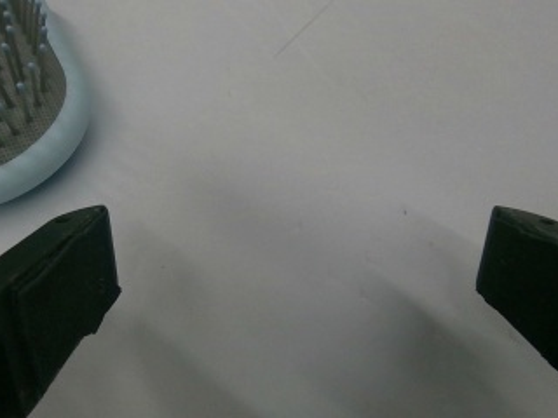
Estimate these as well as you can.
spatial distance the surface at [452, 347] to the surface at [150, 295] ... 8 cm
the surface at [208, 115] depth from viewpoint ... 14 cm
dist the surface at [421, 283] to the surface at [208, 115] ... 9 cm
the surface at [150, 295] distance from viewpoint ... 11 cm
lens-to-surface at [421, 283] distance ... 11 cm
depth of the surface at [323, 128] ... 14 cm
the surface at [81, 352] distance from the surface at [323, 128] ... 11 cm
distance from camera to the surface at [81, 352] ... 10 cm
